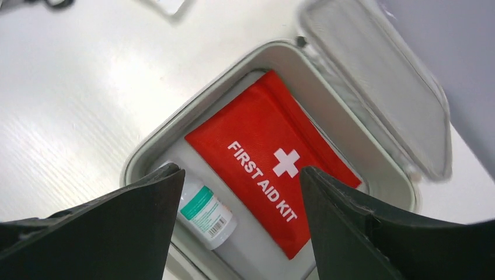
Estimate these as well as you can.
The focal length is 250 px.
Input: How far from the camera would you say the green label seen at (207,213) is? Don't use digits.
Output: Twenty-five centimetres
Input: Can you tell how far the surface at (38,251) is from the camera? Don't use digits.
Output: Five centimetres
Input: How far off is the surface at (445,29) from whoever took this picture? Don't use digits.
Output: Thirty-four centimetres
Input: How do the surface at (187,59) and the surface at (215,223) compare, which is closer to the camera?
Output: The surface at (215,223)
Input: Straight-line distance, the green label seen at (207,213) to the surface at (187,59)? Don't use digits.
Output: Nineteen centimetres
